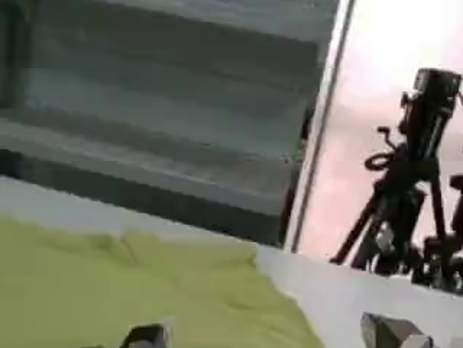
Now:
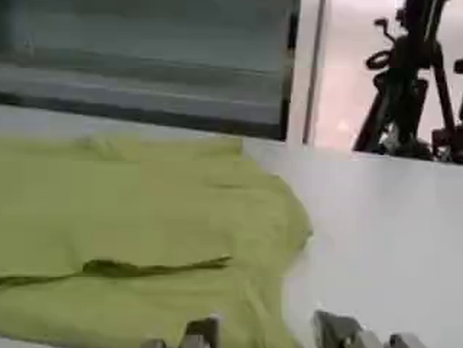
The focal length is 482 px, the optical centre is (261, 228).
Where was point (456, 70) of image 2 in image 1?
[451, 184]
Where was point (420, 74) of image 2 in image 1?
[418, 185]
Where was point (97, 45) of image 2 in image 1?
[107, 112]
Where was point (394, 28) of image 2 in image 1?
[395, 135]
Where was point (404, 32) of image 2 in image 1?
[403, 140]
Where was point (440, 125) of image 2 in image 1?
[432, 232]
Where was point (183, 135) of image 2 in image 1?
[198, 237]
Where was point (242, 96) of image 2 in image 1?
[246, 183]
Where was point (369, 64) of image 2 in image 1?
[368, 165]
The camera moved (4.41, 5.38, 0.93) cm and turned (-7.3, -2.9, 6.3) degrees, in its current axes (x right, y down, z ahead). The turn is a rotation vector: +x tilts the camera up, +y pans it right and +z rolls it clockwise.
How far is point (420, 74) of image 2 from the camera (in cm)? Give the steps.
Match in image 1: (418, 185)
Lens distortion: small
Corrected for the turn = (418, 185) rotated by (7.3, 2.9, -6.3) degrees = (440, 102)
Shift in y = 102 - 74 = 28 px
Pixels from centre = 102 - 228 = -126 px
Depth = (focal length * move down - pixels from centre * move ahead) / shift = (482 * 5.38 - (-126) * 0.93) / 28 = (2593.16 - (-117.18)) / 28 = 2710.34 / 28 = 96.8 cm
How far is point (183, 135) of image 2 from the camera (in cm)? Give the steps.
Match in image 1: (198, 237)
Lens distortion: small
Corrected for the turn = (198, 237) rotated by (7.3, 2.9, -6.3) degrees = (220, 181)
Shift in y = 181 - 135 = 46 px
Pixels from centre = 181 - 228 = -47 px
Depth = (focal length * move down - pixels from centre * move ahead) / shift = (482 * 5.38 - (-47) * 0.93) / 46 = (2593.16 - (-43.71)) / 46 = 2636.87 / 46 = 57.3 cm
